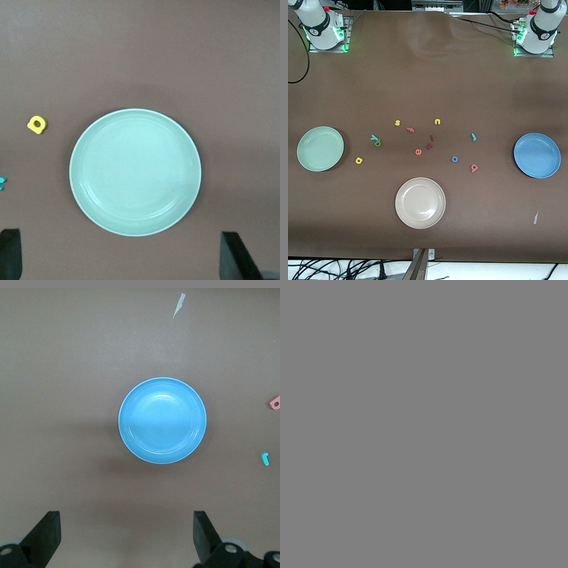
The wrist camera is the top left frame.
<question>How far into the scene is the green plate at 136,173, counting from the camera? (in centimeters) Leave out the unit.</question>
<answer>53.5</answer>
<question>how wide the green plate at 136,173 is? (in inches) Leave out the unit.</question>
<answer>7.9</answer>
